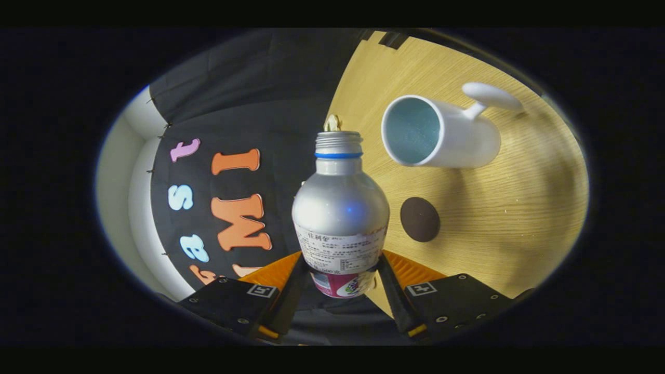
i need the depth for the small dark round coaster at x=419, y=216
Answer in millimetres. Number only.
214

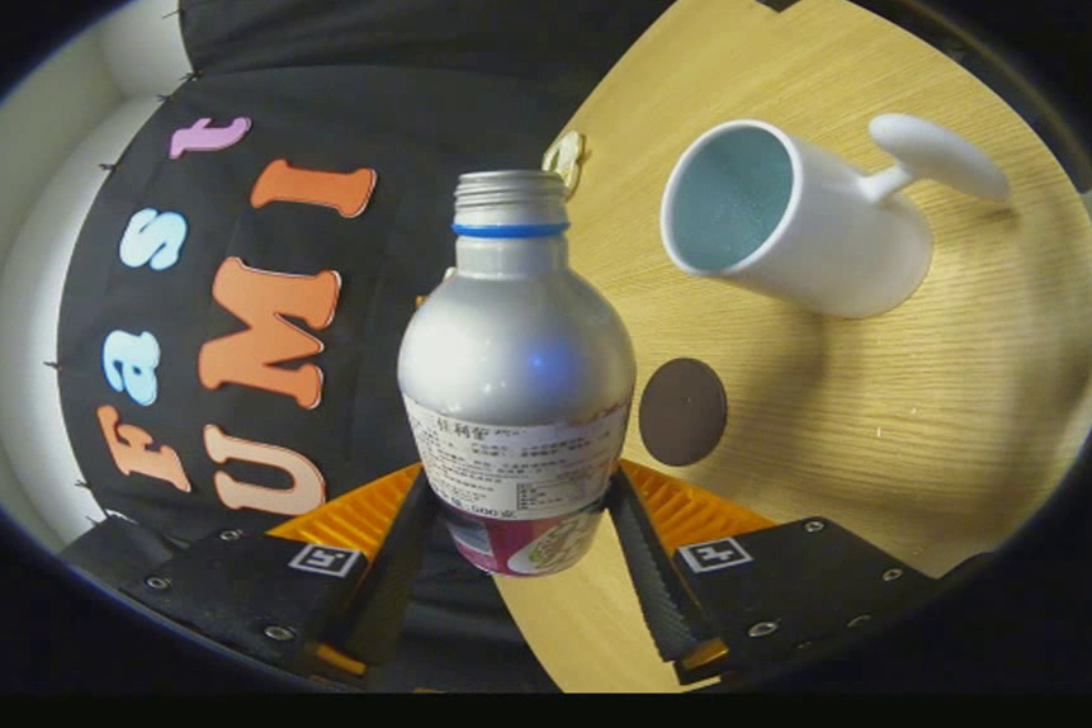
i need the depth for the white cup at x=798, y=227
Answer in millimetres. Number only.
81

